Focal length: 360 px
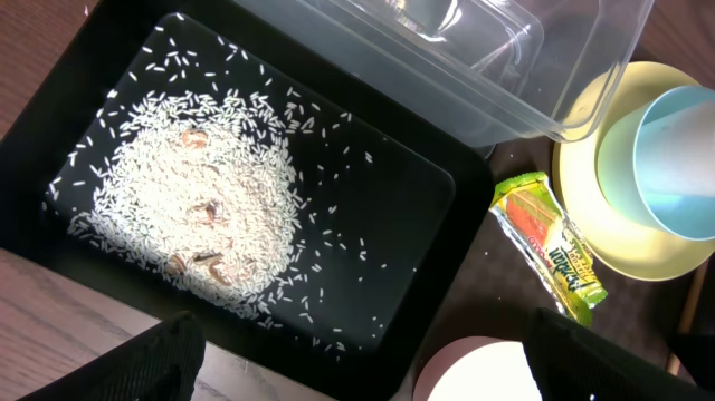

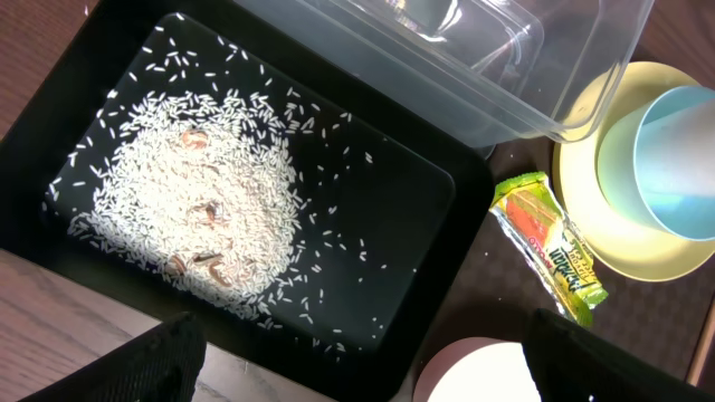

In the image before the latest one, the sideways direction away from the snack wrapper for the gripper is left.
